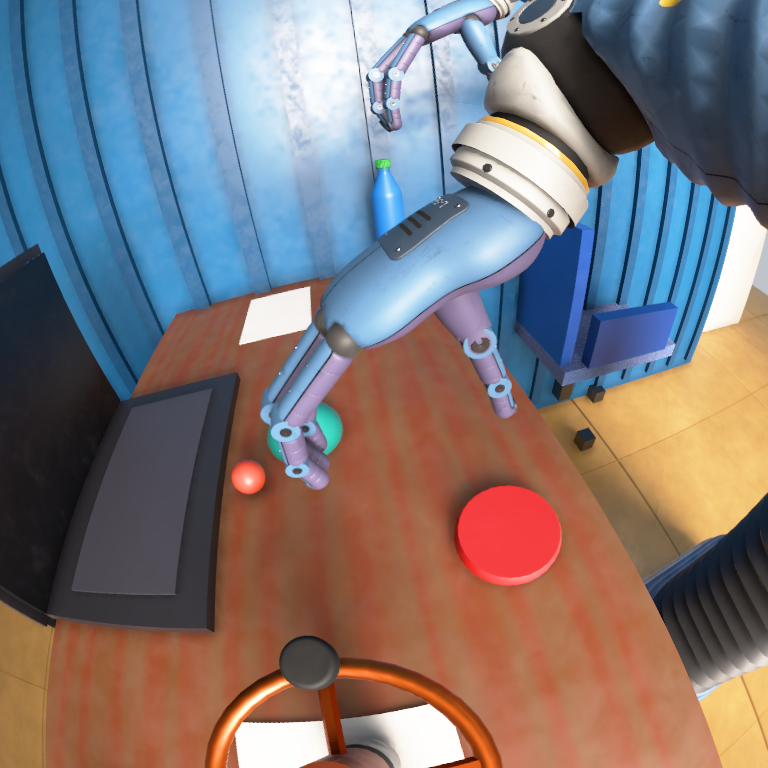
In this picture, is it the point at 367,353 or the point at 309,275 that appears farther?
the point at 309,275

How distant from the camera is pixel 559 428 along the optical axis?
138.4cm

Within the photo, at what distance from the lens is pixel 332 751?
0.457 ft

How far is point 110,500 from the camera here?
0.402 m

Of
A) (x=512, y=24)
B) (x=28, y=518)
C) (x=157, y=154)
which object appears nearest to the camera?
(x=512, y=24)

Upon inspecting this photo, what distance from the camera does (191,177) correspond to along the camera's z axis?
707 mm

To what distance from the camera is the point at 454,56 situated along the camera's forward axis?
627 millimetres

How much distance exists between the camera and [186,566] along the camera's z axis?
13.12 inches

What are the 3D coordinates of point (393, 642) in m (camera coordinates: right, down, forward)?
(0.009, 0.242, 0.279)

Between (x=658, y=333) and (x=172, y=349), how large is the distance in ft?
4.511

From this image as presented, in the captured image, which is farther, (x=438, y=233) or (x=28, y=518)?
(x=28, y=518)

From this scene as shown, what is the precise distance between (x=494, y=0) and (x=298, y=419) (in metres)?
0.439

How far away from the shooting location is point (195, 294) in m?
0.882

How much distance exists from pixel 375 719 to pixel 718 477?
1.623m

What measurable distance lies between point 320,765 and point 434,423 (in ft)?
1.383

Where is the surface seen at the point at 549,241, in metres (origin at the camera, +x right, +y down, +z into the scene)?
(0.441, -0.380, 0.846)

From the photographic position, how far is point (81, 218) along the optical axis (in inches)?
26.31

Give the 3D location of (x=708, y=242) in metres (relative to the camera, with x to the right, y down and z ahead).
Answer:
(1.445, -0.630, 1.063)

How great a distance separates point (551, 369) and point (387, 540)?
834 millimetres

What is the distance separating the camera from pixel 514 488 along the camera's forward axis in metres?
0.382

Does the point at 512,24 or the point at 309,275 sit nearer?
the point at 512,24

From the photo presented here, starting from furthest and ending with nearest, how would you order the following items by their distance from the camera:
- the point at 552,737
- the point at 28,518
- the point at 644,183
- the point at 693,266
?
1. the point at 693,266
2. the point at 644,183
3. the point at 28,518
4. the point at 552,737

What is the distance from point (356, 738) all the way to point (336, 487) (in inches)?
11.38
